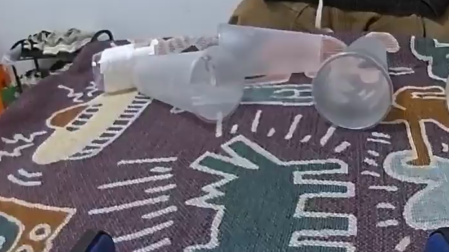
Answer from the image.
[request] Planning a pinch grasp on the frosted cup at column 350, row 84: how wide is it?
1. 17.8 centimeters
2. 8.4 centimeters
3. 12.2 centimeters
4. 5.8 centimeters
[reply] 2.
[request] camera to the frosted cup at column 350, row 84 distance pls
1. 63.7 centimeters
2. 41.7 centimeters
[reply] 2.
